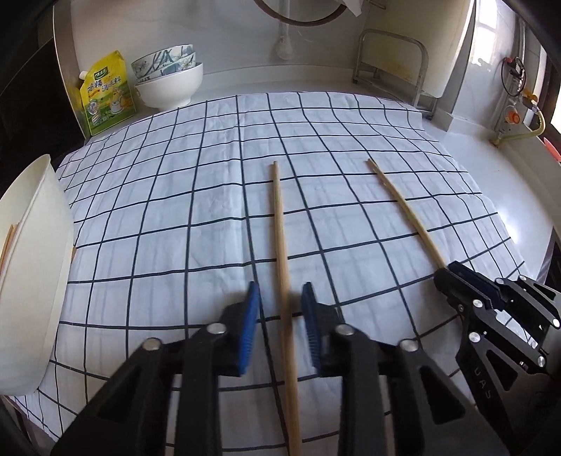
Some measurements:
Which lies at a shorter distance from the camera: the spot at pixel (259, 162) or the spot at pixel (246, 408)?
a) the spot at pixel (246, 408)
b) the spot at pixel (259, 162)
a
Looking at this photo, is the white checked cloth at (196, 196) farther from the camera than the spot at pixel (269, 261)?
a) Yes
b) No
a
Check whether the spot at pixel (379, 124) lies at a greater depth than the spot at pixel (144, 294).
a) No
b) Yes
b
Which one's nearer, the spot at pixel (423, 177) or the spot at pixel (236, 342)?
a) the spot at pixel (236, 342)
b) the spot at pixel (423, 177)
a
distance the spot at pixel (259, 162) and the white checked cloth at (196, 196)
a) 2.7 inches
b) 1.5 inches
a
